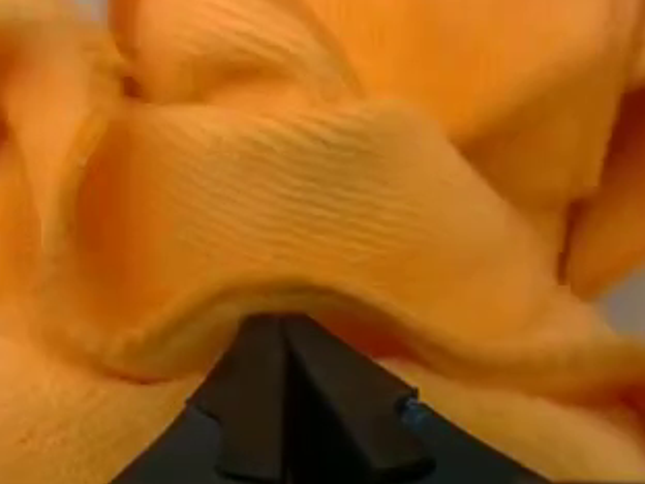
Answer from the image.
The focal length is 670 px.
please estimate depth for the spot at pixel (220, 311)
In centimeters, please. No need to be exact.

11 cm

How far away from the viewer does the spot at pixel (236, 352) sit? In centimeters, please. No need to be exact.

9 cm

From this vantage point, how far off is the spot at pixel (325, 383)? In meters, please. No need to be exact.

0.08 m

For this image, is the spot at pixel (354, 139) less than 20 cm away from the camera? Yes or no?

Yes

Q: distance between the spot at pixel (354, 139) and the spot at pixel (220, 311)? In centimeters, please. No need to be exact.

4 cm

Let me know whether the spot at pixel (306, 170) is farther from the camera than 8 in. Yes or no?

No

